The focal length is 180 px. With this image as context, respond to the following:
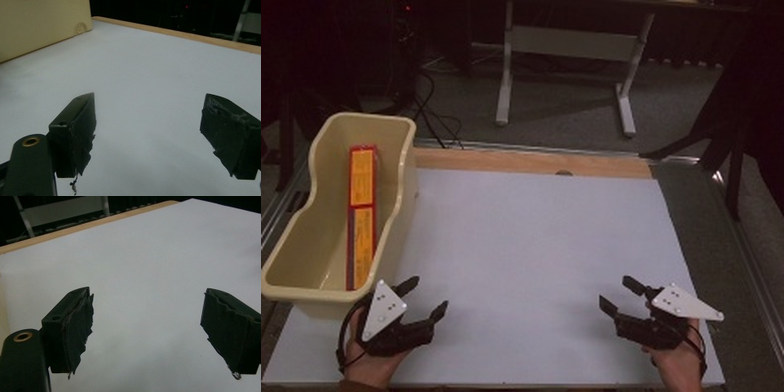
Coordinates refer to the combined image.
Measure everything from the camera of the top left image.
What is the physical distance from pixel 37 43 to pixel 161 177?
42.6cm

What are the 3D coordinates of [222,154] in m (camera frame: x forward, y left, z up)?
(0.083, -0.043, -0.026)

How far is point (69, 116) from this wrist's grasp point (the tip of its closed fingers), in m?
0.051

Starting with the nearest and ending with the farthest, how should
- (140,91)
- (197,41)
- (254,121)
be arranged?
(254,121), (140,91), (197,41)

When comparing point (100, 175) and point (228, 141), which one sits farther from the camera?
point (100, 175)

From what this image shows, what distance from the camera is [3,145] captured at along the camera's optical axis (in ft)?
0.730

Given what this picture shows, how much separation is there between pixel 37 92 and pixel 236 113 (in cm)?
31.1

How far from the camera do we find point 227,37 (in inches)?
64.29

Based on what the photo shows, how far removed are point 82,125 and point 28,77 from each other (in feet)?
1.075

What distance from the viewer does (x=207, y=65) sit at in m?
0.347

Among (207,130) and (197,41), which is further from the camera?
(197,41)

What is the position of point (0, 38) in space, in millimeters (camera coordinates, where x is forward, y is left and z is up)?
(378, 279, 127)

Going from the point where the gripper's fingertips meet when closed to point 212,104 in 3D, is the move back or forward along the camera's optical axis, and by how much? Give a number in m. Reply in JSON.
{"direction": "back", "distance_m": 0.021}

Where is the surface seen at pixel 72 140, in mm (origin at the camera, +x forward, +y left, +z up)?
(71, 23, -17)

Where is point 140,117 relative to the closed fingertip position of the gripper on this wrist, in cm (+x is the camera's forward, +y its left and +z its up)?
(13.5, -0.4, -2.1)

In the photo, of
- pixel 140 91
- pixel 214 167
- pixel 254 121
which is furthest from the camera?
pixel 140 91

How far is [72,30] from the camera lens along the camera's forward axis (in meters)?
0.493

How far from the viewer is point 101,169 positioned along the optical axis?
191 millimetres

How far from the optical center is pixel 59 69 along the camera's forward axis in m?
0.368

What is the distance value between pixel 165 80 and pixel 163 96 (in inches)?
1.75

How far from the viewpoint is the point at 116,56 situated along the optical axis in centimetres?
40.1

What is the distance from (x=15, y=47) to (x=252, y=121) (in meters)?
0.475

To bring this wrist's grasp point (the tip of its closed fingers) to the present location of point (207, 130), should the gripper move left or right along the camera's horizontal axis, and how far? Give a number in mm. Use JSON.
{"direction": "right", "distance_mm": 33}

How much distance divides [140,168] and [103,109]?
0.108 metres

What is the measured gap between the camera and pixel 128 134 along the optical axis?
0.744 ft

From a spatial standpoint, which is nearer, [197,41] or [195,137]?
[195,137]

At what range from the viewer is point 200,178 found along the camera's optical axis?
17.8 cm
